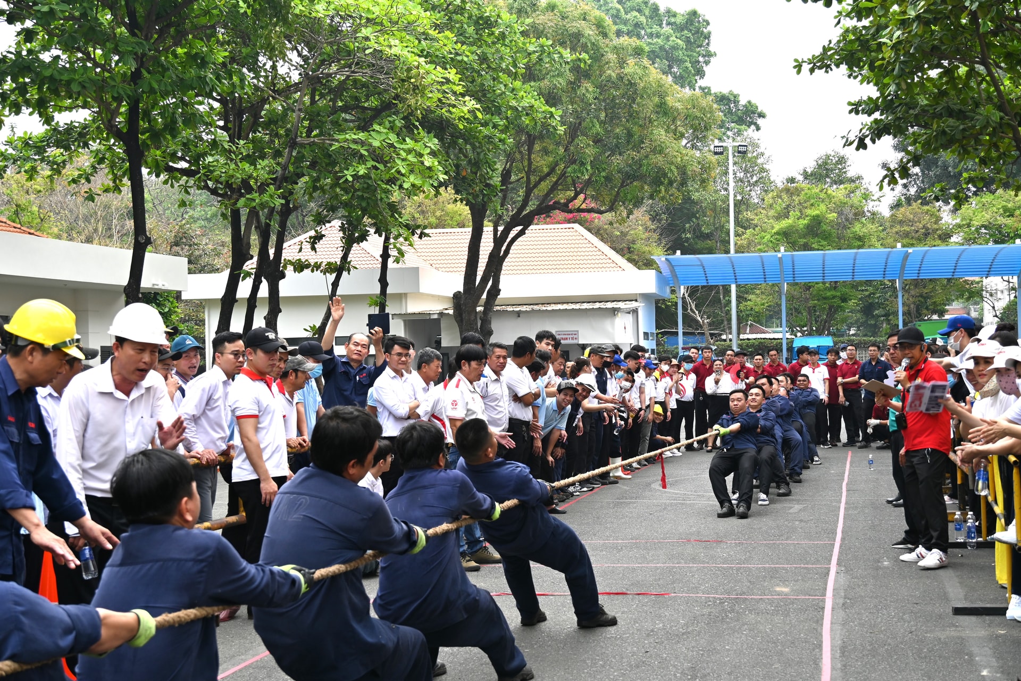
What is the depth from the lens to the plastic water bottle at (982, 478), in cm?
727.3
